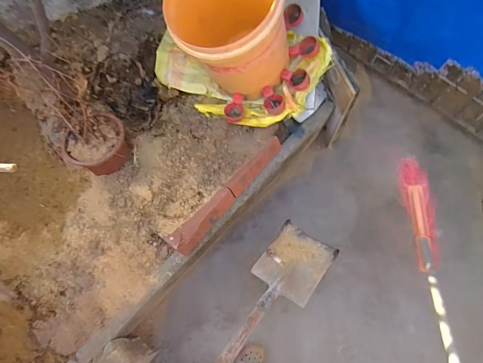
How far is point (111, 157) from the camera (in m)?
1.002
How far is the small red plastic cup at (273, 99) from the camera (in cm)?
105.5
